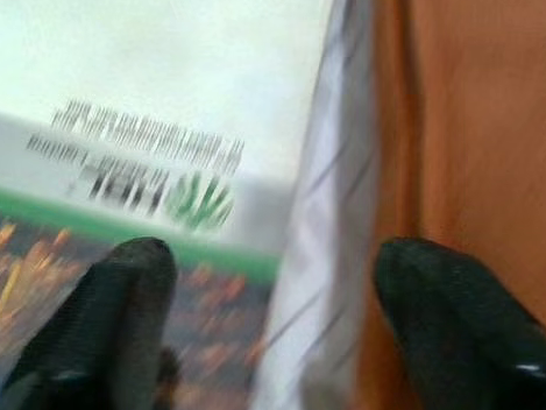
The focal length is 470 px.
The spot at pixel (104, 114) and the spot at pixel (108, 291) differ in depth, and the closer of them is the spot at pixel (108, 291).
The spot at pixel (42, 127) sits 7.0 in from the camera.
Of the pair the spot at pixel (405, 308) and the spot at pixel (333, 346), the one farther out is the spot at pixel (333, 346).
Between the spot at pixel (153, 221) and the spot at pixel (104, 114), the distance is 2.0 in.
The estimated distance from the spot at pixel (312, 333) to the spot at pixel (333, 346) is 0.3 in.
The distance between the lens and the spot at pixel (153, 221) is 6.7 in.
